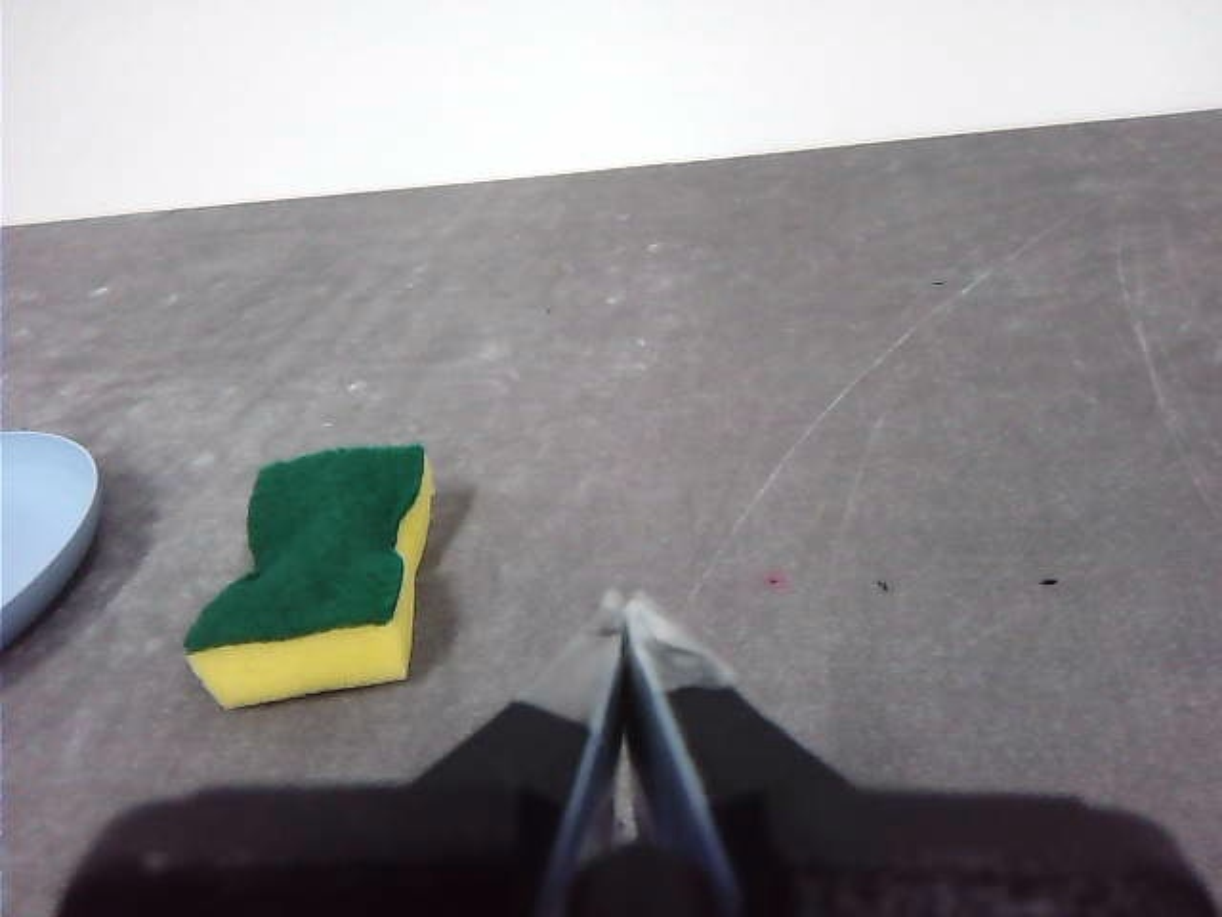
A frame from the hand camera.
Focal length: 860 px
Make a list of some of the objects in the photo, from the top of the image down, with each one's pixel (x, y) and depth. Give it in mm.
- light blue plate: [50, 501]; 388 mm
- green and yellow sponge: [337, 537]; 295 mm

